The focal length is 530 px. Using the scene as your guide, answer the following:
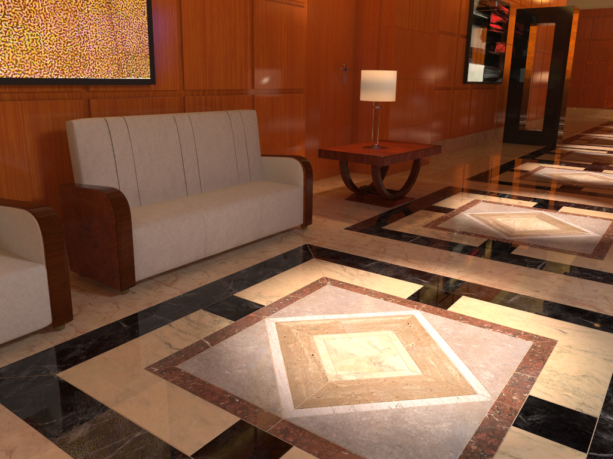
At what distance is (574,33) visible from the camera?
9.68 m

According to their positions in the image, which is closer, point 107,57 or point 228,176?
point 107,57

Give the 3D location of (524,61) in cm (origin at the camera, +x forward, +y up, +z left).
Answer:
(997, 277, -410)

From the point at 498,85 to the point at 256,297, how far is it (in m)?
8.79

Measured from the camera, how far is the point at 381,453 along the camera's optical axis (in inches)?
68.7

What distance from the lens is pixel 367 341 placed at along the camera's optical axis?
8.15 ft

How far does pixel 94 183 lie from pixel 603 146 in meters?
9.97

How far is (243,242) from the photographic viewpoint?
12.1 feet

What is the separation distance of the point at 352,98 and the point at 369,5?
3.66 feet

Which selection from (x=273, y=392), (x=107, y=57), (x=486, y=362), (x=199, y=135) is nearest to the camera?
(x=273, y=392)

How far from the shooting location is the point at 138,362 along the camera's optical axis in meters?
2.27

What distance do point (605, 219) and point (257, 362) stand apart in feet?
12.6

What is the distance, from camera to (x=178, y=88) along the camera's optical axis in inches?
157

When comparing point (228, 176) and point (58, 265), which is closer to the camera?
point (58, 265)

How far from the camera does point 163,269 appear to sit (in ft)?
10.3

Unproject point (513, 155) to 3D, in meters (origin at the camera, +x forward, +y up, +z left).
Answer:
(8.70, 0.87, -3.39)

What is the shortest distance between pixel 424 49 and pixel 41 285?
5.90m

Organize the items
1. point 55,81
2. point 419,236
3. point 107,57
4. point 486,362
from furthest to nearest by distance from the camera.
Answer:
point 419,236 → point 107,57 → point 55,81 → point 486,362

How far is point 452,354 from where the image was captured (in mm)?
2384

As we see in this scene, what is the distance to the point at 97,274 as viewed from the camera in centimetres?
300

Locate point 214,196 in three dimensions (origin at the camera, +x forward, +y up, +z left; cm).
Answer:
(361, 8, 63)

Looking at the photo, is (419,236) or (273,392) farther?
(419,236)

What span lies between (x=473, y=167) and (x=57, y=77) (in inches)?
226
